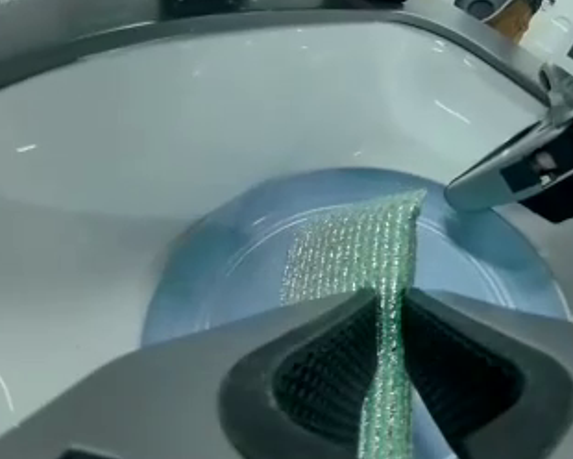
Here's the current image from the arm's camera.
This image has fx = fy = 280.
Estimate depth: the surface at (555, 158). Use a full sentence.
The distance from the camera to the surface at (555, 158) is 11 centimetres.
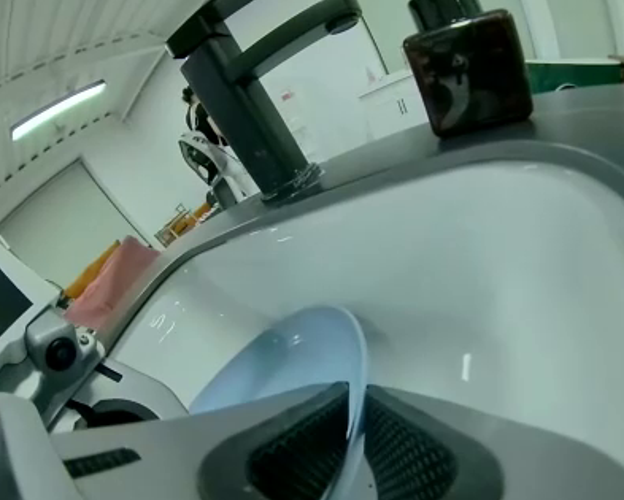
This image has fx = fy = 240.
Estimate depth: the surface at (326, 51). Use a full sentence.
The distance from the camera to the surface at (326, 51) is 217 centimetres.
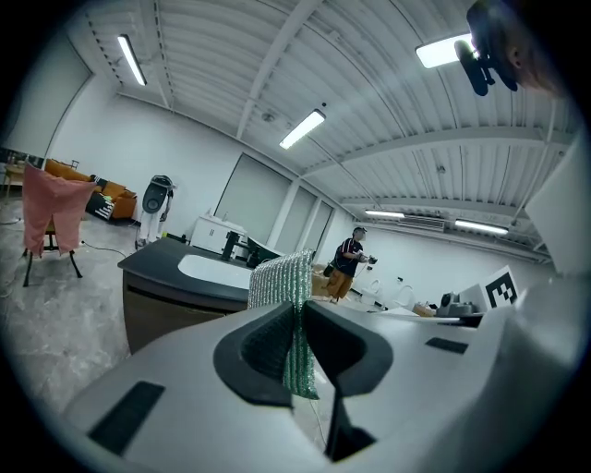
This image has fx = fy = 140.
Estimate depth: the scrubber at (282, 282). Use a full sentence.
The distance from the camera to the scrubber at (282, 282) is 12 centimetres.
